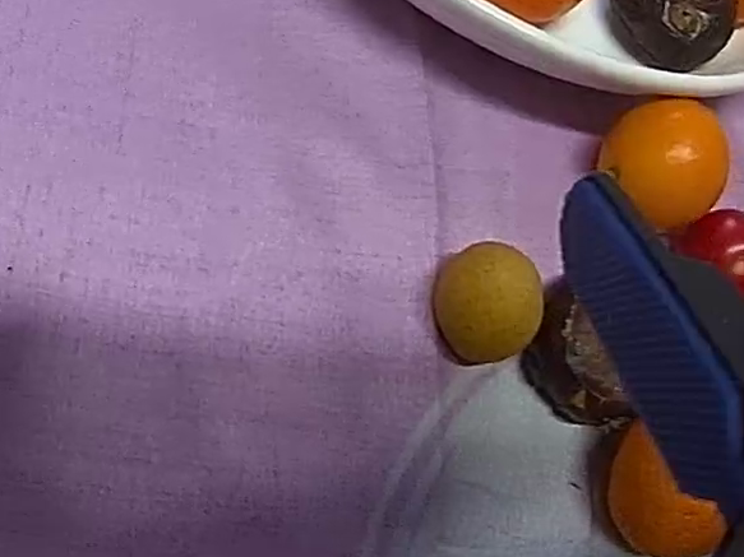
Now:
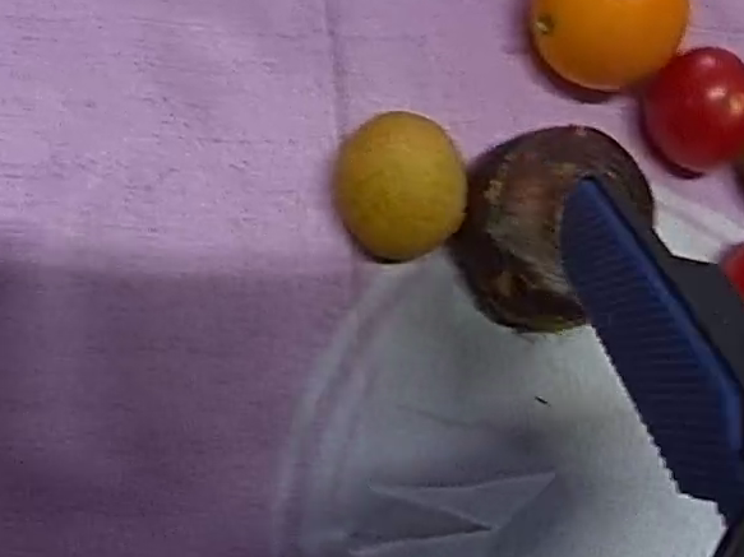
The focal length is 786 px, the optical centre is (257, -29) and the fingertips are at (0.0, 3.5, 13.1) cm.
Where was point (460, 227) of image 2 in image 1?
[535, 339]
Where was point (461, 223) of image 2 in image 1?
[536, 336]
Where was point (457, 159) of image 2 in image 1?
[537, 284]
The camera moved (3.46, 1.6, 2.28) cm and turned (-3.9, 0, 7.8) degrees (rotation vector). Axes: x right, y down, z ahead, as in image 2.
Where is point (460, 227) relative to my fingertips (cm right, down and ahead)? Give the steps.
Match in image 1: (535, 339)
Lens distortion: too large to triangulate
Depth ≈ 14.5 cm
Right of the camera ≈ 4.0 cm
Down from the camera ≈ 5.0 cm
From the fingertips = (right, down, depth) − fingertips = (4.0, 5.0, 14.5) − (0.0, 3.5, 13.1) = (4.0, 1.5, 1.4) cm
Would closing now pinch that exact spot? no
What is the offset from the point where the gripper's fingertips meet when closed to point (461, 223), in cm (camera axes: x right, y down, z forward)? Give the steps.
Match in image 1: (536, 336)
Lens distortion: too large to triangulate
Depth ≈ 14.4 cm
Right of the camera ≈ 4.0 cm
Down from the camera ≈ 4.9 cm
From the fingertips = (right, down, depth) − fingertips = (4.0, 4.9, 14.4) − (0.0, 3.5, 13.1) = (4.0, 1.4, 1.3) cm
Would closing now pinch that exact spot? maybe
